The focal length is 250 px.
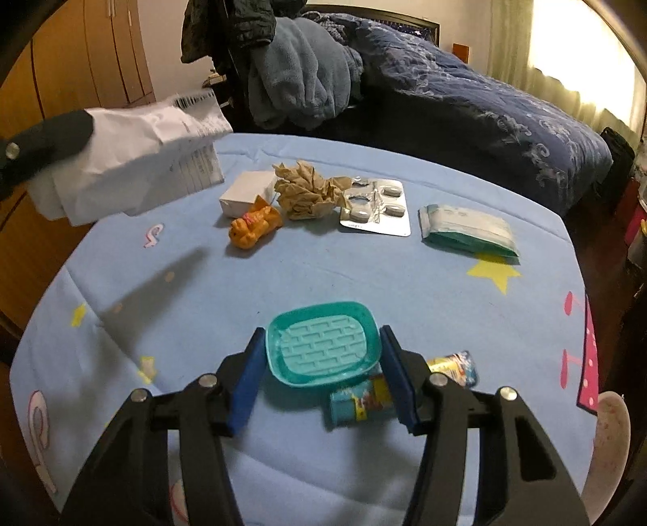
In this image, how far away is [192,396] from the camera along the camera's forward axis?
63 mm

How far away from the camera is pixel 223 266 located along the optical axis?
17.1 centimetres

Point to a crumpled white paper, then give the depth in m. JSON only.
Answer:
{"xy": [133, 162], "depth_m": 0.076}

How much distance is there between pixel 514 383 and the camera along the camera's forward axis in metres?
0.104

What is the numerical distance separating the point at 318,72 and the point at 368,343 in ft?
2.169

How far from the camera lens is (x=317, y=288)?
6.13 inches

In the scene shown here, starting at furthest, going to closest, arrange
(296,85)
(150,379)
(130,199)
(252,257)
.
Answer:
1. (296,85)
2. (252,257)
3. (150,379)
4. (130,199)

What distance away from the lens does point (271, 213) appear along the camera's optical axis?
17.9 cm

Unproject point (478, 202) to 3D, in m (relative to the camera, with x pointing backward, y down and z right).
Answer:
(-0.214, -0.069, 0.159)

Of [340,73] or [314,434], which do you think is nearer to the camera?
[314,434]

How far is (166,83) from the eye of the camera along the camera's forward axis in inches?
47.01

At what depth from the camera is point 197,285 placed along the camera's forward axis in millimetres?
160

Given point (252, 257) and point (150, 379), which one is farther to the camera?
point (252, 257)

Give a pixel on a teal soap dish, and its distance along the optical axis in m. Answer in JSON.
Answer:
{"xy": [323, 344], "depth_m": 0.114}

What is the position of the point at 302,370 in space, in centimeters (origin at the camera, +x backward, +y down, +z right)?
(-10.7, 4.6, -1.0)

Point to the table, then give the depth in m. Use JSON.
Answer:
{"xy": [404, 279], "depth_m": 0.157}

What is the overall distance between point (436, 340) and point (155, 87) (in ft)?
7.303

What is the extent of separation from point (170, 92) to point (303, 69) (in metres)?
1.639

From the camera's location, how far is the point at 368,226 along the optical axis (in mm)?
187

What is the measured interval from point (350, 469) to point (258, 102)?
0.702 meters

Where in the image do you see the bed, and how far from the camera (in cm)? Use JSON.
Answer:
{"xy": [465, 93], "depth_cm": 39.9}
